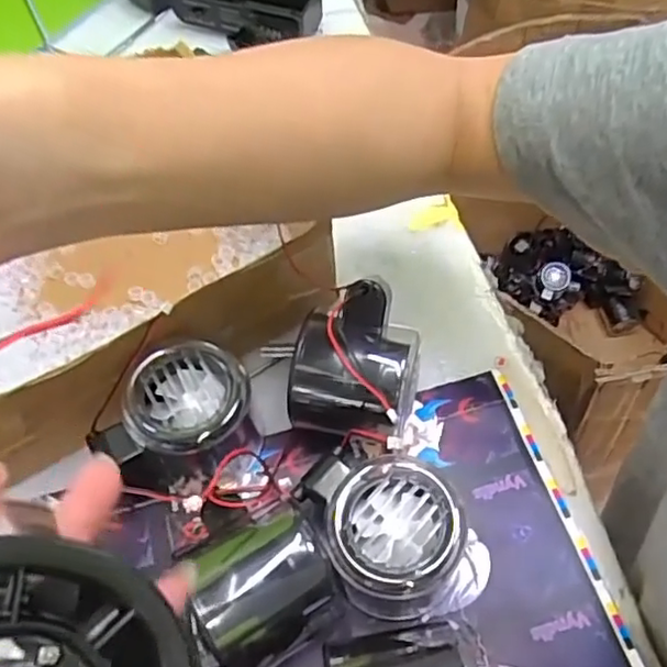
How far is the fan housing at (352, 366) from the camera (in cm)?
32.2
